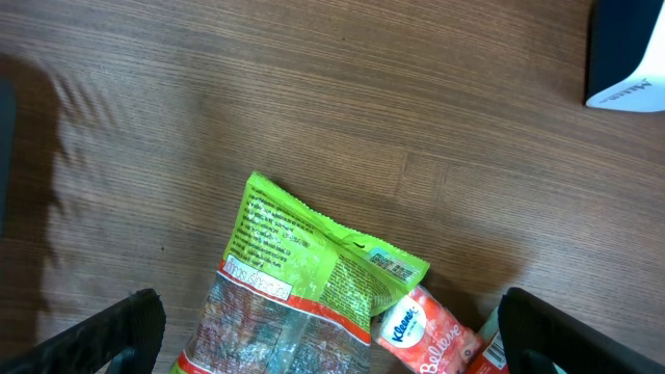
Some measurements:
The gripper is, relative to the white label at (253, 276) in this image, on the right.
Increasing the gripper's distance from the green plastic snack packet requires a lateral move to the right.
